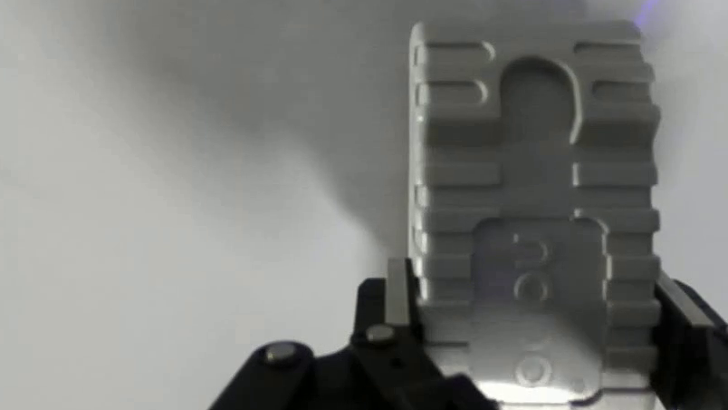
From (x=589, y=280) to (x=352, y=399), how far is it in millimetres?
57

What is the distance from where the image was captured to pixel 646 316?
0.433 feet

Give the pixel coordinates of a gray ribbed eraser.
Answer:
(535, 167)

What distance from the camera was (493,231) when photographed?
133mm

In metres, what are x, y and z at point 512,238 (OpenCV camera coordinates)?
(0.033, 0.007, 0.133)

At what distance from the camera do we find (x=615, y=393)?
0.135m

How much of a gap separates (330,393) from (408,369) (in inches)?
0.66

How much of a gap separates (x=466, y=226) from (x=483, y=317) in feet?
0.068

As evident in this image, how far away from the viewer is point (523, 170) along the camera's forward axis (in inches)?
5.21

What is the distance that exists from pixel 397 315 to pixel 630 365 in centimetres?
5.3

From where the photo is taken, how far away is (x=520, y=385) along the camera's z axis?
0.136 metres

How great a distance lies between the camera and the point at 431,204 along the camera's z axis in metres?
0.133

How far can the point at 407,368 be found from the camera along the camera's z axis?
11.1 cm

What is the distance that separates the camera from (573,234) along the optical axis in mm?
133

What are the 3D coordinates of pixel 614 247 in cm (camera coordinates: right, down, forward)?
(5.5, 0.9, 13.2)
